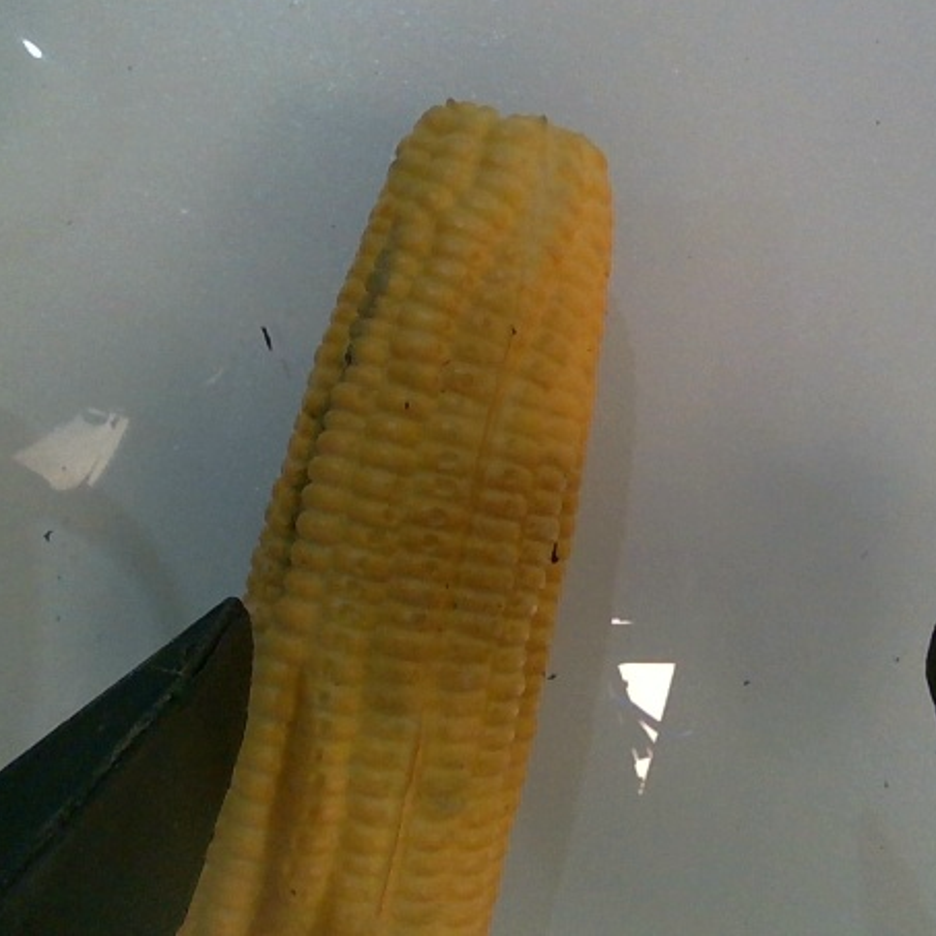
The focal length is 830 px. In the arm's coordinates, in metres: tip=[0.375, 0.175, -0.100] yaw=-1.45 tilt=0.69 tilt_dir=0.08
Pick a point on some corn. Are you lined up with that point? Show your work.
Corn: at (428, 544)
Going straight down, the gripper lands at: (564, 625)
Error right in the image ≈ -0.021 m
Error up in the image ≈ 0.012 m
Image right, in the arm's axes = (cos(yaw), sin(yaw)) = (cos(-1.45), sin(-1.45)) = (0.121, -0.993)
Image up, in the arm's axes = (-sin(yaw), cos(yaw)) = (0.993, 0.121)
Move = error right × image right + error up × image up = -0.021 × (0.121, -0.993) + 0.012 × (0.993, 0.121) = (0.009, 0.022) m
Goal = tip + move = (0.375, 0.175) + (0.009, 0.022) = (0.384, 0.197) m
Length of the move = √(0.009² + 0.022²) = 0.024 m
Lined up (within 0.02 m)? 0.024 ≥ 0.02, so no
